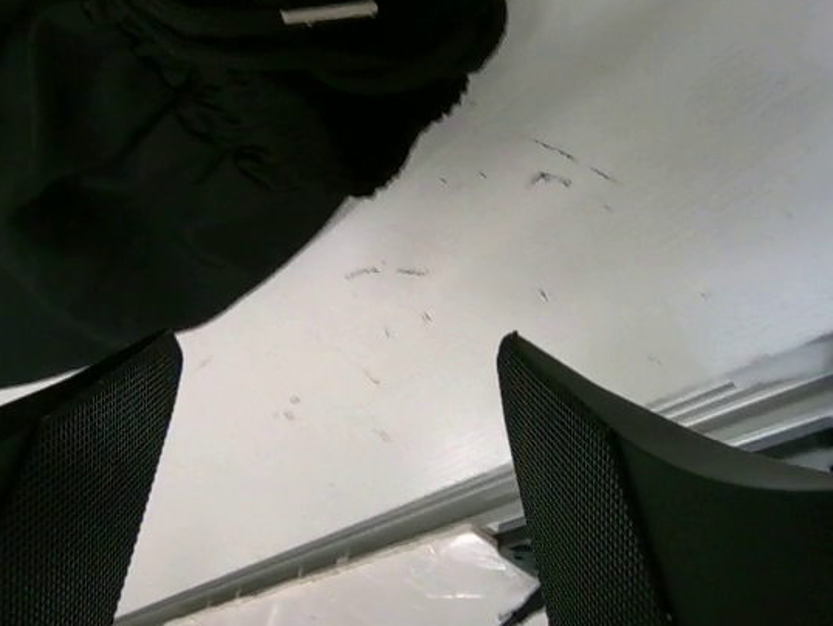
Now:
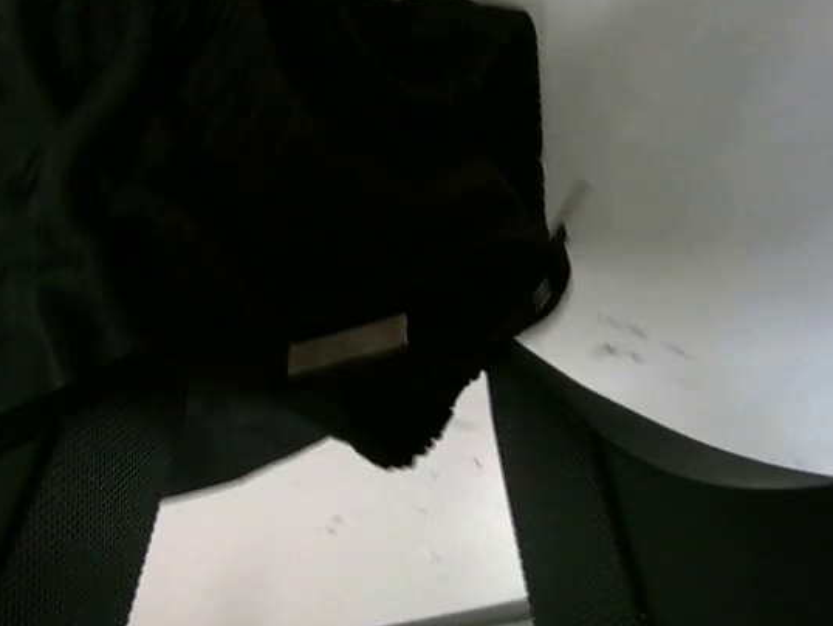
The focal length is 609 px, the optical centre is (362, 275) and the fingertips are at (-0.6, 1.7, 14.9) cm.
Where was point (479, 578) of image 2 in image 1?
[429, 458]
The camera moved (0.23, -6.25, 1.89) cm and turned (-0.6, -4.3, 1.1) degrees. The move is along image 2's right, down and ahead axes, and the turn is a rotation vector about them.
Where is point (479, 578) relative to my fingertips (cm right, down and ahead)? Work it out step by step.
Same point in image 1: (429, 458)
Lens distortion: small
Corrected for the turn = (429, 458) rotated by (0.6, 4.3, -1.1) degrees = (479, 451)
Disparity in y = 451 - 578 = -127 px
Pixels from centre = 451 - 275 = 176 px
Depth = (focal length * move down - pixels from centre * move ahead) / disparity = (609 * (-6.25) - 176 * 1.89) / (-127) = (-3806.25 - 332.64) / (-127) = -4138.89 / (-127) = 32.6 cm
Right of the camera ≈ 6.3 cm
Down from the camera ≈ 16.4 cm
Offset = (right, down, depth) - fingertips = (6.3, 16.4, 32.6) - (-0.6, 1.7, 14.9) = (6.9, 14.7, 17.7) cm
Between the fingers? no
